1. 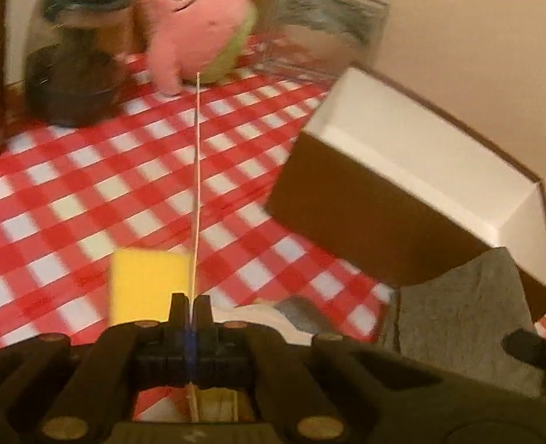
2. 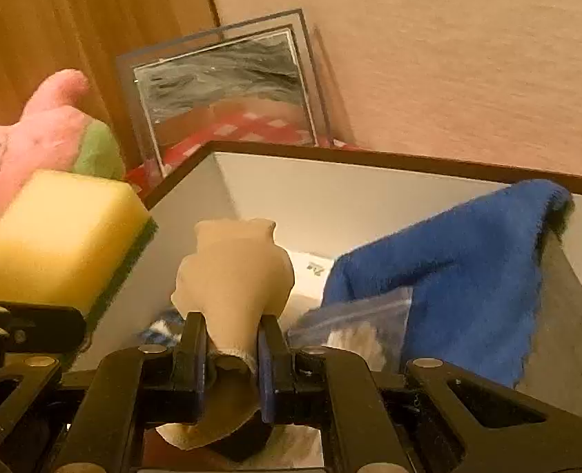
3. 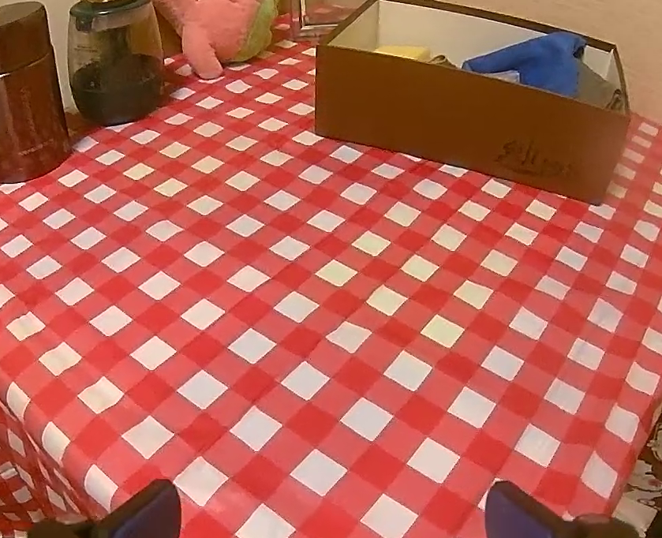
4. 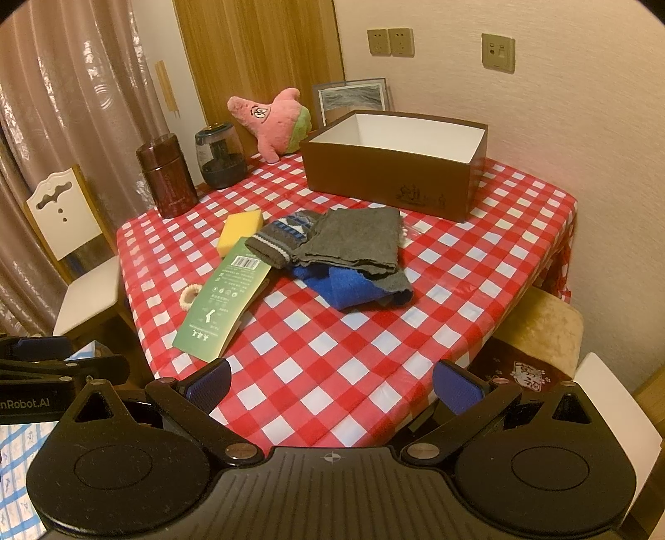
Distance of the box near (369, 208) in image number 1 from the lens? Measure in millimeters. 419 mm
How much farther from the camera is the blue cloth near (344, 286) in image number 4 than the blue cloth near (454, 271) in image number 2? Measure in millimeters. 72 mm
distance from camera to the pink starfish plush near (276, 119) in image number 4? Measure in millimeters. 726 mm
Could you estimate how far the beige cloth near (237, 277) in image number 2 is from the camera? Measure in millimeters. 146 mm
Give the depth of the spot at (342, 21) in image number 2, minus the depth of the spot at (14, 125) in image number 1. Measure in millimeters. 87 mm
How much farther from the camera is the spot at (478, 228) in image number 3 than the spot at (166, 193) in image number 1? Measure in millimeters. 116 mm
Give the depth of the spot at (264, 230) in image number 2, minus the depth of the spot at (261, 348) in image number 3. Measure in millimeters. -275 mm
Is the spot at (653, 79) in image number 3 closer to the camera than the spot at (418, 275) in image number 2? no
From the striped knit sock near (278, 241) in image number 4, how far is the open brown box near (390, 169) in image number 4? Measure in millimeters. 236 mm
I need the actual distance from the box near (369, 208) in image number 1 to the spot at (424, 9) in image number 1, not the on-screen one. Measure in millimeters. 455 mm
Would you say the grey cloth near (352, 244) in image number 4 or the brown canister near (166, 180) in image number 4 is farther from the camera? the brown canister
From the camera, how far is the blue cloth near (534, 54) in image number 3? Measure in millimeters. 697 mm
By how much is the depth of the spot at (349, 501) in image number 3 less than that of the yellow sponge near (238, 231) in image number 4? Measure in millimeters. 183 mm
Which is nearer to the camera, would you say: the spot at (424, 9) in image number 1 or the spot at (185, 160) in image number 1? the spot at (185, 160) in image number 1
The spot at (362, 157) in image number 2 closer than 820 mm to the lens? yes
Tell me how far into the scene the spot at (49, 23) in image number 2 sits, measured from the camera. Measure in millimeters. 530 mm
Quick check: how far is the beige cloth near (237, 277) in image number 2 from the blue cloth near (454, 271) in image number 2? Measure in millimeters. 204 mm
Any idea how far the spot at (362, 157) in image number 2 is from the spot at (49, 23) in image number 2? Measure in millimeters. 424 mm
